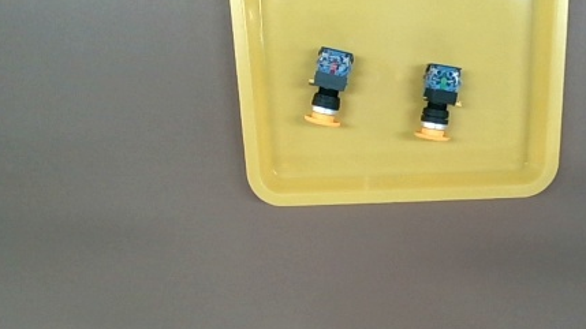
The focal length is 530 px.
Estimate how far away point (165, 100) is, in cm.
57.2
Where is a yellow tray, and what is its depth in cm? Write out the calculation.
Location: (474, 3)
Opposite edges: (238, 76), (563, 63)
Apparent span = sqrt((563 - 238)**2 + (76 - 63)**2) = 325 px
True span ~ 33.2 cm
Depth = focal length * true span / apparent span = 530 * 33.2 / 325 = 54.1 cm
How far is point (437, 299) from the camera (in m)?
0.631
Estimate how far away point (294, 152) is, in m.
0.588
